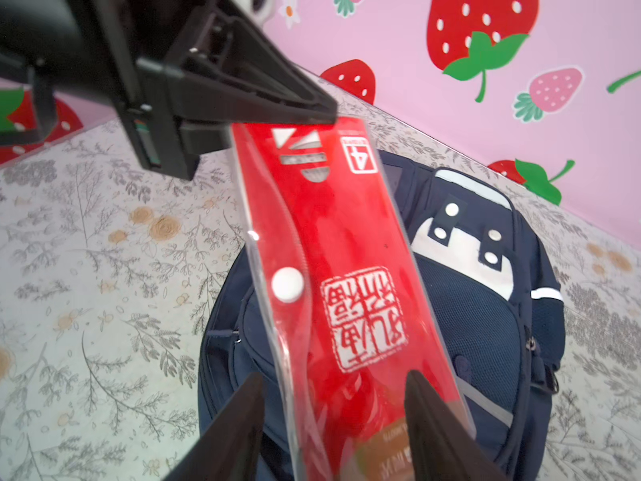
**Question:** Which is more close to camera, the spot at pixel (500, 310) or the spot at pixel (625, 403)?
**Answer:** the spot at pixel (500, 310)

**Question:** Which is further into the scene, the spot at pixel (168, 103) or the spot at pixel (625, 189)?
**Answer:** the spot at pixel (625, 189)

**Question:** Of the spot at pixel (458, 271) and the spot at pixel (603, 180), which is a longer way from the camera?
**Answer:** the spot at pixel (603, 180)

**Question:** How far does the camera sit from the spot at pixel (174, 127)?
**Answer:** 12.9 centimetres

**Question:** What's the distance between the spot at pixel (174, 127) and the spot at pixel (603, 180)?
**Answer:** 65.8 centimetres

